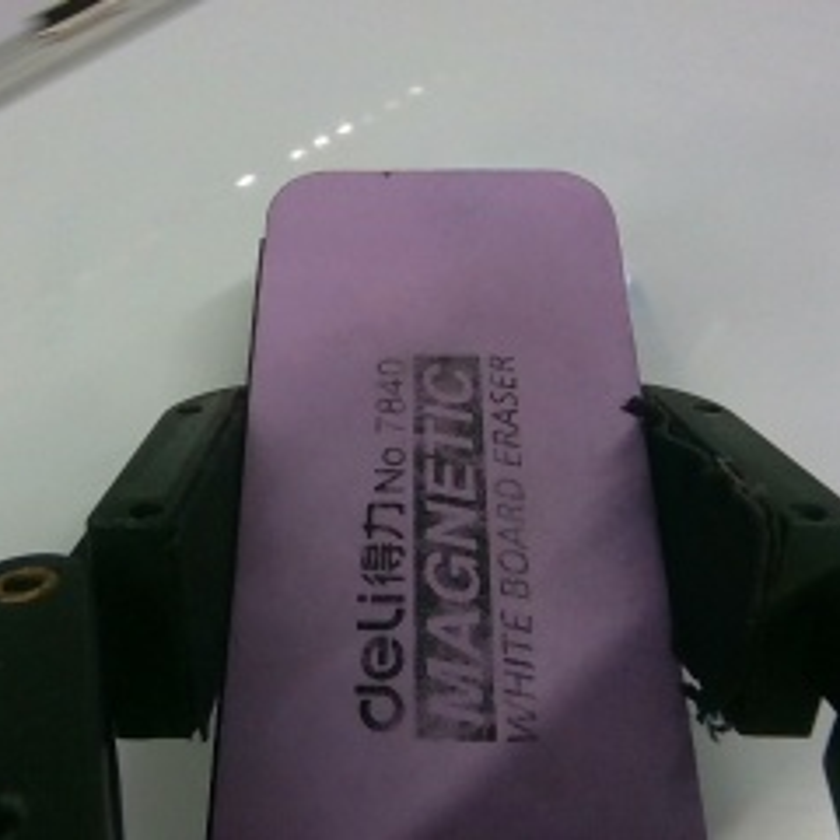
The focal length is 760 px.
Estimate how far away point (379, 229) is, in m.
0.099
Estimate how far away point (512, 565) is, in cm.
8.0
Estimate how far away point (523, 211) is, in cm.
9.9
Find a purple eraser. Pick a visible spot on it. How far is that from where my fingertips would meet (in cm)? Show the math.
Where the fingertips would meet: at (432, 471), depth: about 11.4 cm
Purple eraser: at (453, 691), depth: about 7.5 cm
Ahead = object depth - fingertip depth = 7.5 - 11.4 = -3.9 cm
Right of the fingertips: about -0.1 cm
Down from the fingertips: about 1.9 cm
Straight-line distance = sqrt(ahead^2 + right^2 + down^2) = sqrt((-3.9)^2 + (-0.1)^2 + 1.9^2) = 4.3 cm
